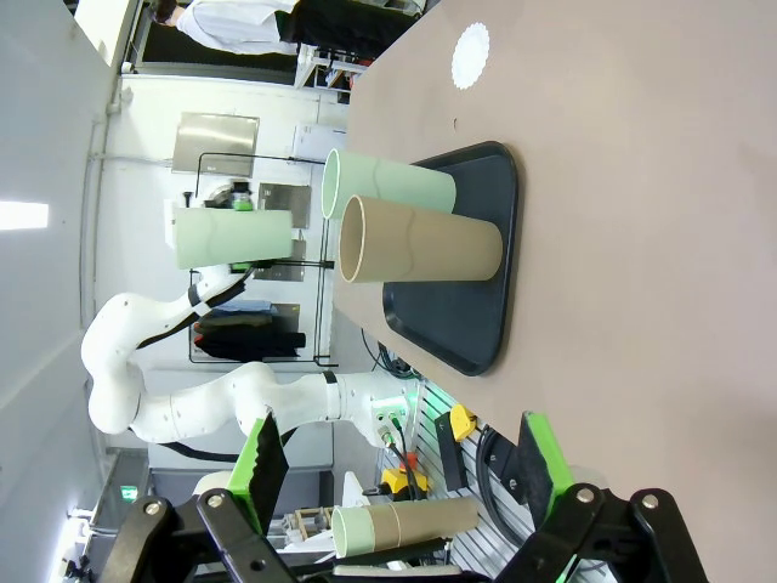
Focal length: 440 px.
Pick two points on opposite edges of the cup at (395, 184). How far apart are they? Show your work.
True span ≈ 16.9 cm
Edges: (322, 184), (454, 184)
Span in the image = 454 - 322 = 132 px
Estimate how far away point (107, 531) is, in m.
3.00
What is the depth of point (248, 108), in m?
3.90
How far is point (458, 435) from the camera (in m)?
0.78
